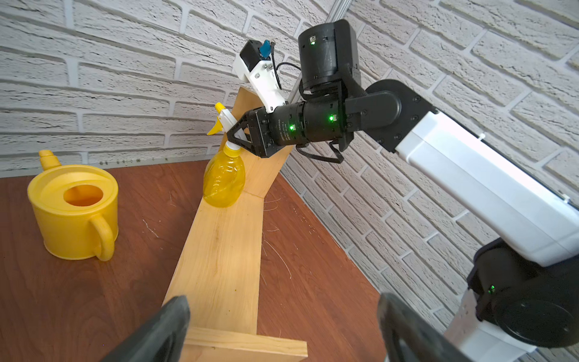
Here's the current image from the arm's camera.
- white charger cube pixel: white charger cube not found
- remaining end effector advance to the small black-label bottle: not in frame
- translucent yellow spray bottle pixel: (224, 178)
